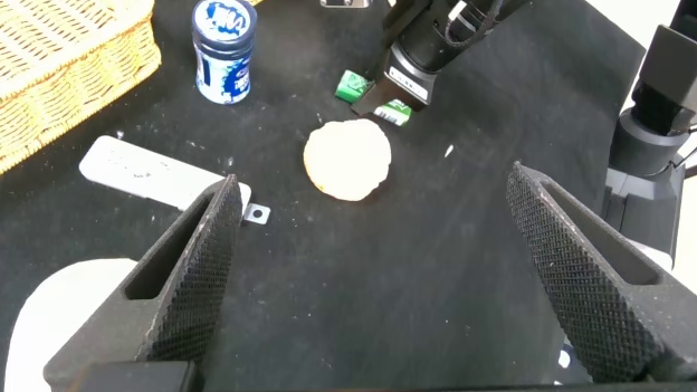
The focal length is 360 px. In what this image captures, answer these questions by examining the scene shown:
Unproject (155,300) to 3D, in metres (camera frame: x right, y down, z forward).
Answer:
(-0.039, 0.021, 0.072)

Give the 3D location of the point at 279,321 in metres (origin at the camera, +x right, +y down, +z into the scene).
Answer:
(-0.054, 0.098, 0.282)

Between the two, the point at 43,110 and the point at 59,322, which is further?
the point at 43,110

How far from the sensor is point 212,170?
1.025 ft

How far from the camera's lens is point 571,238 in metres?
0.092

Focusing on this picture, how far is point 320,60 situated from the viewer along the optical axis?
39.8 cm

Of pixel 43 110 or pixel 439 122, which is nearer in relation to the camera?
pixel 43 110

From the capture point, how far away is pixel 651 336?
0.069 m

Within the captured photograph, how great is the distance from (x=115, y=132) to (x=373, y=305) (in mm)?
262

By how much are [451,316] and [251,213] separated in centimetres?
20.2

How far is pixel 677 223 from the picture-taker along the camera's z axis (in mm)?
490

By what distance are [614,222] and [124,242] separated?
22.73 inches

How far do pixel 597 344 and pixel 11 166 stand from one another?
14.25 inches

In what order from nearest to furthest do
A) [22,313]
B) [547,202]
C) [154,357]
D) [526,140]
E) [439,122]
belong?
[154,357] → [547,202] → [22,313] → [439,122] → [526,140]

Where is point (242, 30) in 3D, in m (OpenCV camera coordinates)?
(-0.083, -0.130, 0.280)

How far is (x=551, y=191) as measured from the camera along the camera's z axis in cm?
10.6

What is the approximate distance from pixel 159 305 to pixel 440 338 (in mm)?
294

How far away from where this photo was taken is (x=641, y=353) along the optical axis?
0.072 m

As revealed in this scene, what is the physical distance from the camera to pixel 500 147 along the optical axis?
0.431 meters

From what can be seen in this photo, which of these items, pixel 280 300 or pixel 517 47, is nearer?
pixel 280 300

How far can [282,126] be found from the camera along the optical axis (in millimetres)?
351

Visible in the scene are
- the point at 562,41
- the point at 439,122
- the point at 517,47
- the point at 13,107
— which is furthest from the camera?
the point at 562,41

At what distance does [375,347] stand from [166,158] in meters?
0.232
